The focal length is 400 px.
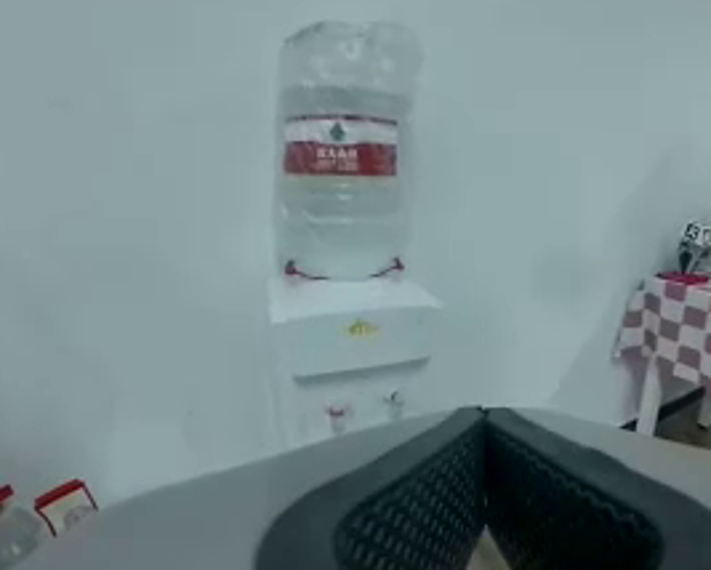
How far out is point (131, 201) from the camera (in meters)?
0.751

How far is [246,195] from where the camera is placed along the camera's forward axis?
2.651 ft

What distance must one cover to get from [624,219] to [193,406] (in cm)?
130.6

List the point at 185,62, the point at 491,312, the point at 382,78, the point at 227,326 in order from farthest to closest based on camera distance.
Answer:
the point at 491,312 > the point at 227,326 > the point at 185,62 > the point at 382,78

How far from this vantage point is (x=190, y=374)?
0.885m

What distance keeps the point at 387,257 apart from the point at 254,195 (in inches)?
11.81

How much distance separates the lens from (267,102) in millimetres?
765

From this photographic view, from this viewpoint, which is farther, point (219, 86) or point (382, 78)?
point (219, 86)

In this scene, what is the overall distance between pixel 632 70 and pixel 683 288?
73.2cm

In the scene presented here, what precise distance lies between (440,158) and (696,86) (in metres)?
1.157

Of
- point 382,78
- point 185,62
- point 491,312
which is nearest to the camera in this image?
point 382,78

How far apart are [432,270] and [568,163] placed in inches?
19.79

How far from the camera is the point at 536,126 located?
922mm

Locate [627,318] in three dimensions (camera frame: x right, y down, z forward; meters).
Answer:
(0.918, 0.146, 1.184)

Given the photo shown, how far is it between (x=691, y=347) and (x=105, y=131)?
1.564 m

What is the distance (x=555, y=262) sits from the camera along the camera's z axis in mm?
1052

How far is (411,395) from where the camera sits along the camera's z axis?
739mm

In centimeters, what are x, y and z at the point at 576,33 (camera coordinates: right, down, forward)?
(59.1, -70.9, 86.7)

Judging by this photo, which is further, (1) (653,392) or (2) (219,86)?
(1) (653,392)

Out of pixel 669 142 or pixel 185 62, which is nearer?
pixel 185 62

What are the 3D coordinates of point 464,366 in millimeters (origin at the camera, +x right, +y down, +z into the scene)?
(286, 227, 1068)

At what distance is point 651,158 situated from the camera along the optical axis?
3.428ft

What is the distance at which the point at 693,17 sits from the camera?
946 millimetres
